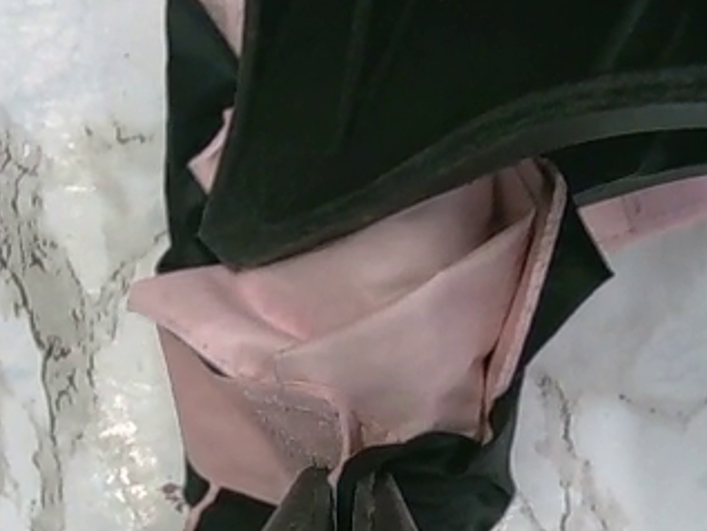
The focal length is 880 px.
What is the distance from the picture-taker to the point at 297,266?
0.504 ft

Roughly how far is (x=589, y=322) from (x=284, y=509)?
10.4 centimetres

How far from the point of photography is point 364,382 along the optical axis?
143mm

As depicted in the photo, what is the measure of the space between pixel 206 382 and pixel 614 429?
0.323ft

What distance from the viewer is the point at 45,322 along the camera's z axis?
7.72 inches

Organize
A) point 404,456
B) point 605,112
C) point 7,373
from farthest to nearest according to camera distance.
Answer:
point 7,373
point 404,456
point 605,112

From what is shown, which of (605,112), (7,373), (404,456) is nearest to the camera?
(605,112)

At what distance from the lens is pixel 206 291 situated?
0.521ft

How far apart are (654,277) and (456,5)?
0.105 metres

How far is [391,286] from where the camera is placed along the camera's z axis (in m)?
0.148

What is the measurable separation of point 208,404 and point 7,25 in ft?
0.319

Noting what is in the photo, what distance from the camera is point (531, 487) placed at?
0.652 ft

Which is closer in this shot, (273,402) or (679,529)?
(273,402)

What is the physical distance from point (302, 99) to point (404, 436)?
0.057 m

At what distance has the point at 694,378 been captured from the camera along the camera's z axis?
0.199m

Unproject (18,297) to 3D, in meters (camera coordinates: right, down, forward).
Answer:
(-0.074, 0.007, 0.196)

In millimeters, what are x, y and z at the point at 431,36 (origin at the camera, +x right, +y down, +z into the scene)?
(11, -30, 122)

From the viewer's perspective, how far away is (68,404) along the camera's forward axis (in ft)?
0.643

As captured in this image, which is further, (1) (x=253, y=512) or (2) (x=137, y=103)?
(2) (x=137, y=103)

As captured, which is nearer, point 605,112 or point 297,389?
point 605,112

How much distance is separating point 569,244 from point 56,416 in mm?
120

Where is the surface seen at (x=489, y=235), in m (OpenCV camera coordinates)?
(0.024, -0.005, 0.154)

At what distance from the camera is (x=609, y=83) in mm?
99
